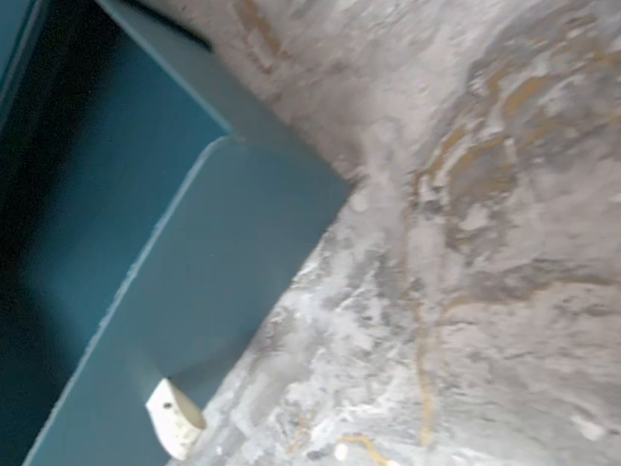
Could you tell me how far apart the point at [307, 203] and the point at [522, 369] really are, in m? 0.078 m
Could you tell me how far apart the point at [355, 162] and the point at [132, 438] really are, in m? 0.126 m
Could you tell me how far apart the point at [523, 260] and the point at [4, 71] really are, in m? 0.174 m
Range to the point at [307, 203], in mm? 163 mm
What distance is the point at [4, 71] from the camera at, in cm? 16.8 cm
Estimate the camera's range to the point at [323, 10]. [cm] 19.5 cm
